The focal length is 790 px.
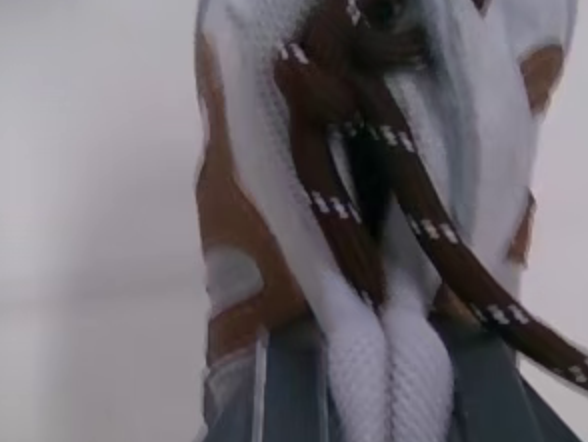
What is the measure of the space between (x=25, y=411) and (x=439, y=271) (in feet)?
0.53

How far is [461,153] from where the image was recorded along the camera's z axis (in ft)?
0.27

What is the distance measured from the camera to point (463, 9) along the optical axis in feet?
0.27

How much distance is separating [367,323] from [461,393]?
10 millimetres

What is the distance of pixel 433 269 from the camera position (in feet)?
0.25

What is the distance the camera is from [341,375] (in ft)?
0.22

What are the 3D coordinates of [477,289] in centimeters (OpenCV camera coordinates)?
(1.7, 0.6, 7.4)

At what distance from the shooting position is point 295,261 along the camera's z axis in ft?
0.25

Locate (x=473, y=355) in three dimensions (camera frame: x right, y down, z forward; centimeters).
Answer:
(1.7, 1.3, 7.3)

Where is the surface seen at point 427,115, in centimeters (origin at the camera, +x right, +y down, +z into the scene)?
(1.3, -1.1, 8.1)

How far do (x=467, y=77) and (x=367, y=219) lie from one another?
18 millimetres

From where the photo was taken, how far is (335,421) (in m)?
0.07

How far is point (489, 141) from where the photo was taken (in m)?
0.08

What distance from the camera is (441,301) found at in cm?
7.7

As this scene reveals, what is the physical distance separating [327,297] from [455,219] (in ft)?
0.06

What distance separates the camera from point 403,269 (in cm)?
7.7
